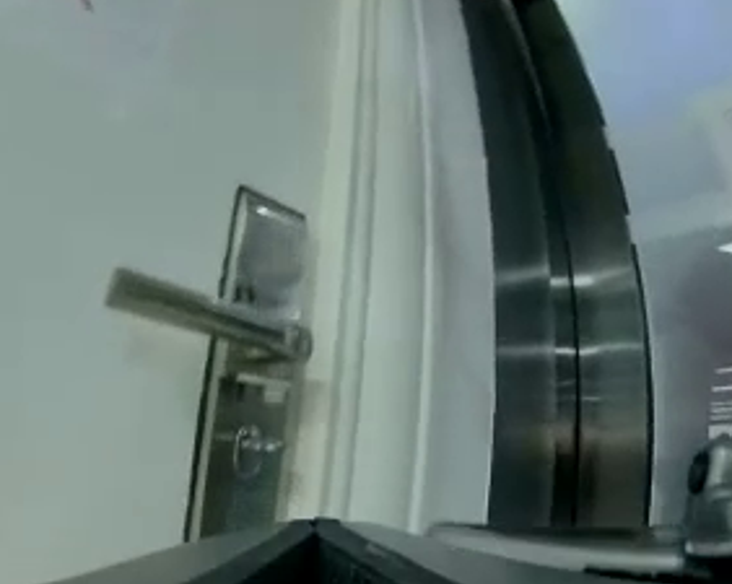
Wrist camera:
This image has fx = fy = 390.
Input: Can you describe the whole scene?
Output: A pale door with a metal lever handle on a long metal plate fills the left side, with a white door frame beside it. To the right of the frame are tall, shiny metal panels, and a pale, blurry area lies beyond them. Dark parts that probably belong to the gripper show along the bottom edge.
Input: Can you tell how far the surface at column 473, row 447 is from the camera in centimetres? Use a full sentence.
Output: As far as I can tell, the surface at column 473, row 447 is 44.7 cm from the camera.
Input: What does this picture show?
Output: It shows a close view of a pale door with a metal lever handle, next to a white frame and some shiny dark metal panels.
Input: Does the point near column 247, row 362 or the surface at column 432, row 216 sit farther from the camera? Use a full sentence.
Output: Between the point near column 247, row 362 and the surface at column 432, row 216, the more distant from the lens is the surface at column 432, row 216.
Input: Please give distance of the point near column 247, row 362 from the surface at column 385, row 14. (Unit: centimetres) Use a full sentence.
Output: distance from the point near column 247, row 362 to the surface at column 385, row 14 is roughly 47.5 cm
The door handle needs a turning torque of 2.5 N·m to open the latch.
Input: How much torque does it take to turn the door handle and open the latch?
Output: It takes 2.5 N·m of torque.
